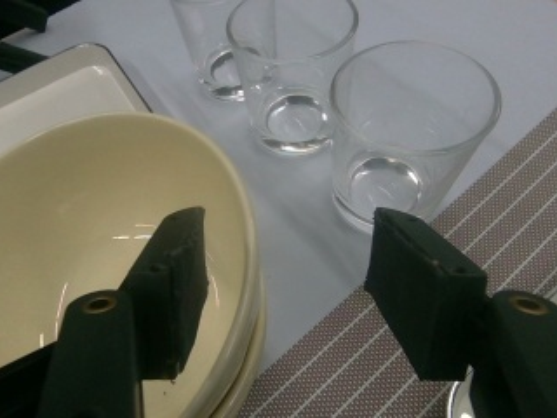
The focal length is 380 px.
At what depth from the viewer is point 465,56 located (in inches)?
7.23

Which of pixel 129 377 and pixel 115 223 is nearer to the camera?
pixel 129 377

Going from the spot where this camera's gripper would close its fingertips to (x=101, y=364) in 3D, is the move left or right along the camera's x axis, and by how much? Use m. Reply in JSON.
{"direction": "left", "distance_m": 0.026}

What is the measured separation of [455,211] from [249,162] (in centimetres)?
13.6

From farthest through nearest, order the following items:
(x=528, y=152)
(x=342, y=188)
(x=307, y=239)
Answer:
(x=528, y=152) → (x=307, y=239) → (x=342, y=188)

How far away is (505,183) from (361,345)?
5.48 inches

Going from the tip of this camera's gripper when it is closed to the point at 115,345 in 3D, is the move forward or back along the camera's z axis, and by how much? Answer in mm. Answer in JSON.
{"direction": "back", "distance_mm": 58}

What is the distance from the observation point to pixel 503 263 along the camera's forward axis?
0.219 m

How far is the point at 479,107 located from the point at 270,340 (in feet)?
0.508

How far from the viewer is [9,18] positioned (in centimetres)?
35.2

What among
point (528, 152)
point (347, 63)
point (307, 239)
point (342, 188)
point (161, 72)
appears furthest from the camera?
point (161, 72)

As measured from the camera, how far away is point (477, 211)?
23.7 cm

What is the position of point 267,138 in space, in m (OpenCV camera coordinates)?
(-0.008, -0.048, 0.260)

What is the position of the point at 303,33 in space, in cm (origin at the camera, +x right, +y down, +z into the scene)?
(1.7, -11.7, 25.5)

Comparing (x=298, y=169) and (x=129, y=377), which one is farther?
(x=298, y=169)

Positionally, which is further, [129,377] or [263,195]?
[263,195]

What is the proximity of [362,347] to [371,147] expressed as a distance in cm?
10.5

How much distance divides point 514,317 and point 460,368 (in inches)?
0.77

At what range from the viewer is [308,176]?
25.8 cm

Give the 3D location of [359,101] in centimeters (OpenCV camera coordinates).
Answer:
(4.5, -6.0, 21.6)

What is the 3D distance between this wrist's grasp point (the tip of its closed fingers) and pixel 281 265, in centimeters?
11.6

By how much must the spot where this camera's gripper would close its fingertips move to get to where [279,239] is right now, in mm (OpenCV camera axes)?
(-1, 10, 123)

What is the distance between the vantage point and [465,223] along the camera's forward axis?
0.764 ft

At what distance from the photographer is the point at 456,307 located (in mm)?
75

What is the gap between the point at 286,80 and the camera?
207 mm

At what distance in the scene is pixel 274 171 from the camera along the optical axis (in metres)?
0.262

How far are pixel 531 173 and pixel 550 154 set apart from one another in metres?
0.021
